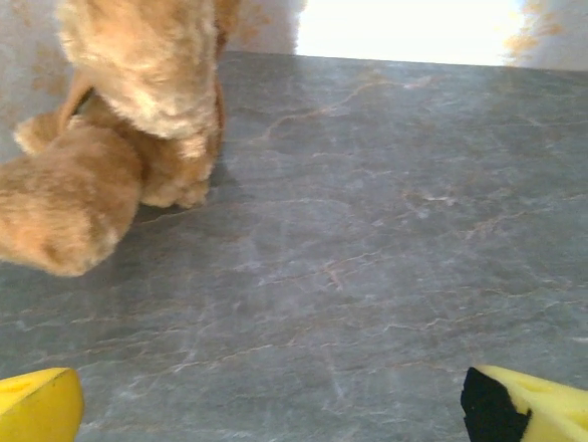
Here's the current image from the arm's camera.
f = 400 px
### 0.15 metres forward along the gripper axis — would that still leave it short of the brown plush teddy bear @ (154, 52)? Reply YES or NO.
NO

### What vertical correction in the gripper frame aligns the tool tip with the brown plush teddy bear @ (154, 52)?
up: 0.072 metres

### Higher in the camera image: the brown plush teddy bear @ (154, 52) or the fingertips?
the brown plush teddy bear @ (154, 52)

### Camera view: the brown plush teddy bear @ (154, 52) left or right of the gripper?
left

